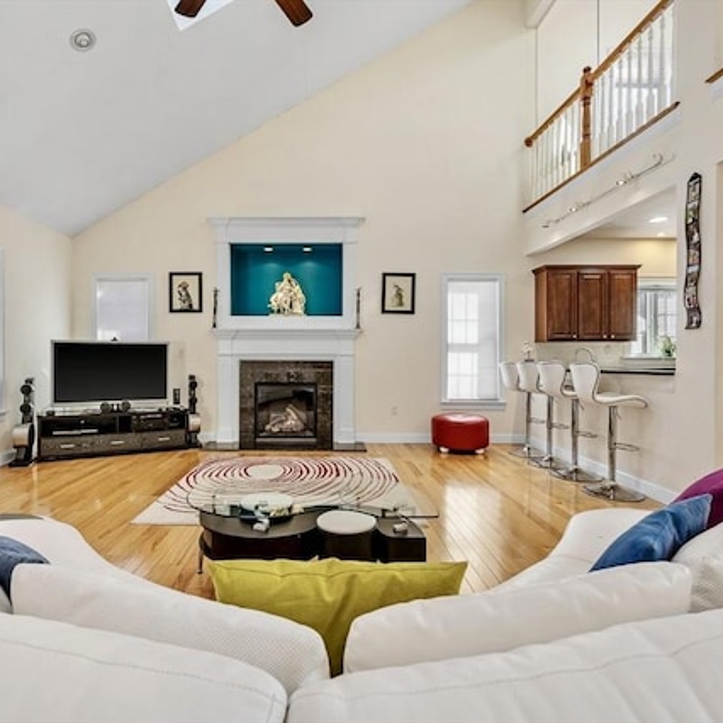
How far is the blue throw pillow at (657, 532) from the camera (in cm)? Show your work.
Edges: (605, 569), (706, 493)
True size ≈ 27.6 cm
Size in pixels = sqrt((706 - 605)^2 + (569 - 493)^2) = 126 px
Focal length ≈ 510 px
Distance = focal length * true size / size in pixels = 510 * 27.6 / 126 = 111.7 cm
